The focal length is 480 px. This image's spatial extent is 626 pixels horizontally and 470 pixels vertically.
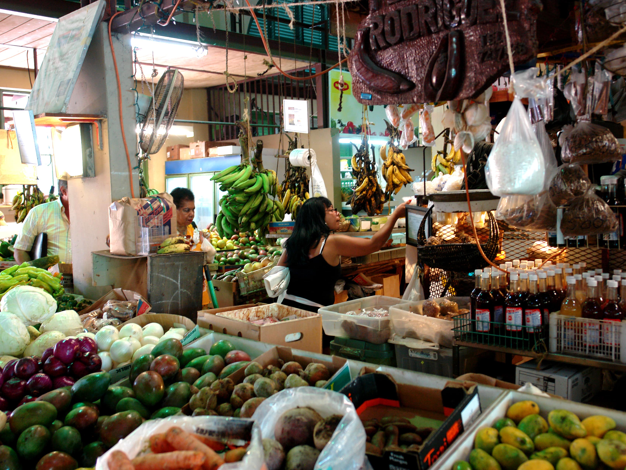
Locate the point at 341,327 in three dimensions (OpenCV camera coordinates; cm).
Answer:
(18, 58, 303)

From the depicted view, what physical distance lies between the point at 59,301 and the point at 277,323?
207 centimetres

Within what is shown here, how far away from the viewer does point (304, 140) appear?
7.82m

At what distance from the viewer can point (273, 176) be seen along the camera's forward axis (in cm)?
516

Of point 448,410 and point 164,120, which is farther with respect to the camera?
point 164,120

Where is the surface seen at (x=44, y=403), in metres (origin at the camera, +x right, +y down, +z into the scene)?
(-0.93, 0.58, 1.67)

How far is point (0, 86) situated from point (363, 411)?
28.8ft

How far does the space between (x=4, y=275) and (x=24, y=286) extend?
0.96m

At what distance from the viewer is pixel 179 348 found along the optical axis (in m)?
2.19

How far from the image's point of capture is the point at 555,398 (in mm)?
1597

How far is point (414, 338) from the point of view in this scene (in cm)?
283

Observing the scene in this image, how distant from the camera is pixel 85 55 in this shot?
143 inches

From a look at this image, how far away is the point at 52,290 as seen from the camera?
3.68 m

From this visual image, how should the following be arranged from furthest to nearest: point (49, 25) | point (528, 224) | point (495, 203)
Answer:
point (49, 25) → point (495, 203) → point (528, 224)

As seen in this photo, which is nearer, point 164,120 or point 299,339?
point 299,339

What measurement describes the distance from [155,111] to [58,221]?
76.8 inches

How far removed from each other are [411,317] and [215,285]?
274 centimetres

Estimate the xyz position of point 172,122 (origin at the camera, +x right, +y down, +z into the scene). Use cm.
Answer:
(-110, -88, 378)

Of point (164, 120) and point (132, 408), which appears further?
point (164, 120)

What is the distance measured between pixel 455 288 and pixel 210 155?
20.3 feet

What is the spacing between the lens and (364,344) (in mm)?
2942

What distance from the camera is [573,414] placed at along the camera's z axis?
4.44ft

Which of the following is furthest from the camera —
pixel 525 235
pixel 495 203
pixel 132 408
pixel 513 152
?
pixel 525 235
